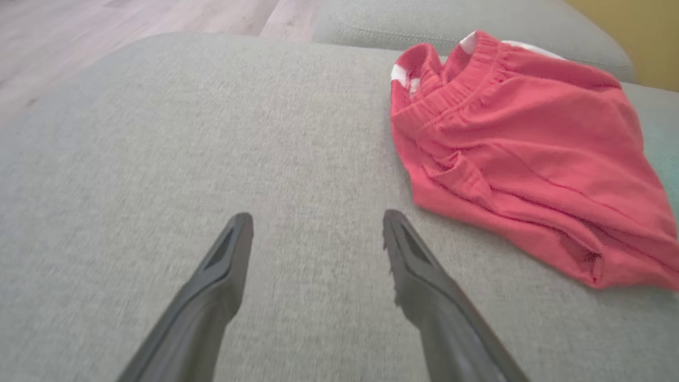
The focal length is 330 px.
From this vantage point, how far off is the surface at (257, 222)?
Around 6.9 inches.

depth of the surface at (460, 176)
Around 7.1 inches.

Distance of the surface at (101, 290) from the lens?
Around 5.6 inches.

If I'm looking through this camera, how far away is the surface at (335, 84)?
Around 11.3 inches.

From where this photo was taken, how far away is the surface at (271, 134)?
Around 8.9 inches.

From where the camera sits, does the surface at (78, 17) lie nearer than the surface at (468, 257)?
No.

Between the surface at (335, 84) and the surface at (257, 222), how far is it?
Around 6.4 inches.

If I drew a straight line from the surface at (271, 134) to the surface at (78, 17), how long would it be?
Around 61.9 inches.

